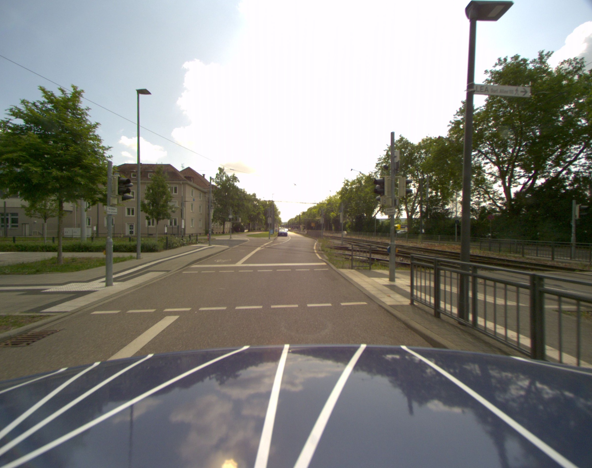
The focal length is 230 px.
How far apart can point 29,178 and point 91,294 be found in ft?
23.3

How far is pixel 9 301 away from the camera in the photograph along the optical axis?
5.31 m

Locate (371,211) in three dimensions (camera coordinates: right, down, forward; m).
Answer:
(21.09, -6.45, 64.78)

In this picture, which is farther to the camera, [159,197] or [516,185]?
[516,185]

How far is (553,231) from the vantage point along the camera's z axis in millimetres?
22135

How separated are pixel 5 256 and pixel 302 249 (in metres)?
16.3

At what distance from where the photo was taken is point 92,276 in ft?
26.1

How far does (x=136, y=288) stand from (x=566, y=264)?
1691cm

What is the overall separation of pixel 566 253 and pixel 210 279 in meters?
19.4

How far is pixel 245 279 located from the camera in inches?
302

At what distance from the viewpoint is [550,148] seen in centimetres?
2320

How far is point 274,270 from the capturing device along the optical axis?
29.9 feet

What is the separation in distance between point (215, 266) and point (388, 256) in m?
8.04

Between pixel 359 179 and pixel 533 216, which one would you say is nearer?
pixel 533 216

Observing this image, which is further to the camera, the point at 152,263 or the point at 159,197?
the point at 159,197

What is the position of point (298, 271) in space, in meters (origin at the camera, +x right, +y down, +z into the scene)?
(0.05, 1.43, 8.65)

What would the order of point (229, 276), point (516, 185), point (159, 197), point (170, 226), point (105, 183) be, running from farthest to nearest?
point (170, 226) → point (516, 185) → point (159, 197) → point (105, 183) → point (229, 276)

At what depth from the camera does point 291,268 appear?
362 inches

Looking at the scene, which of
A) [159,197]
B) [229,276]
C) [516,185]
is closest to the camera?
[229,276]

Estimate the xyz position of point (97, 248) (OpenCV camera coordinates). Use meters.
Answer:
(-12.78, 0.93, 14.02)

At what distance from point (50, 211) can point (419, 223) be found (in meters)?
50.6

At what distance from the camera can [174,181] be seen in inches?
1568

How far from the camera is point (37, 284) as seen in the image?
6908 millimetres
